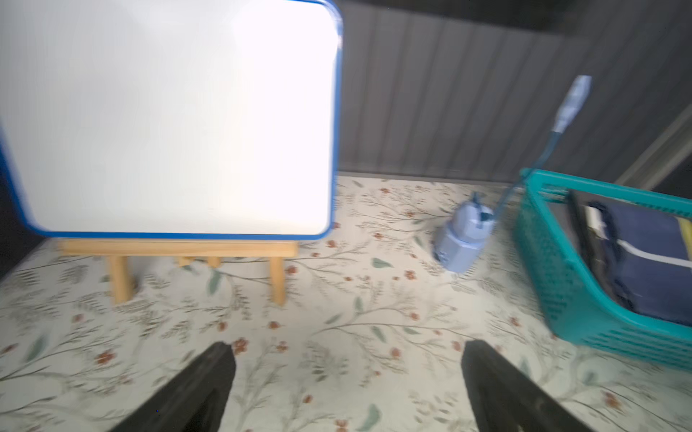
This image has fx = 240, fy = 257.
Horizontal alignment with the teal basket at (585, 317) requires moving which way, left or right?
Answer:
right
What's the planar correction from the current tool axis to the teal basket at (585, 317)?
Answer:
It's 26.3 cm to the right and 12.6 cm down in the gripper's frame.
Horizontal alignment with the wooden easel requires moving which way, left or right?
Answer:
left
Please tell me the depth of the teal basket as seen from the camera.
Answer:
It's 26.5 cm away.
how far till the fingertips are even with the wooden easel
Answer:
14.0 cm ahead.
